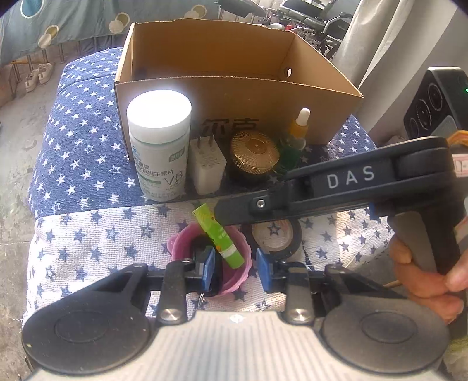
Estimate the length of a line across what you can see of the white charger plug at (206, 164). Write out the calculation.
Physical size ≈ 6.7 cm
Edge pixels: (198, 137), (215, 192)
Apparent size = √((215 − 198)² + (192 − 137)²) = 58 px
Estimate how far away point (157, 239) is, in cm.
22.1
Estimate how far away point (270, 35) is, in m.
0.34
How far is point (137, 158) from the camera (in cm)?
18.2
